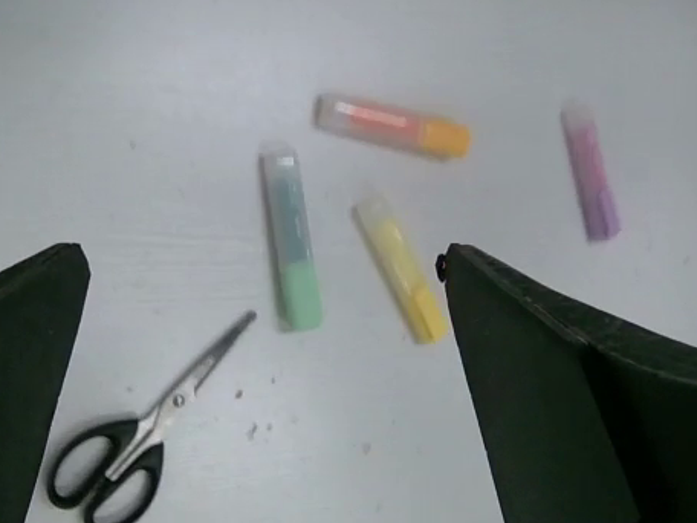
If every pixel's y were replaced by height minus y, which side would the pink marker seen at [596, 201] land on, left or right? -> right
If the arm must approach the yellow marker seen at [382, 231] from the side without crossing over the pink marker seen at [596, 201] in the image, should it come from the right or left? -> left
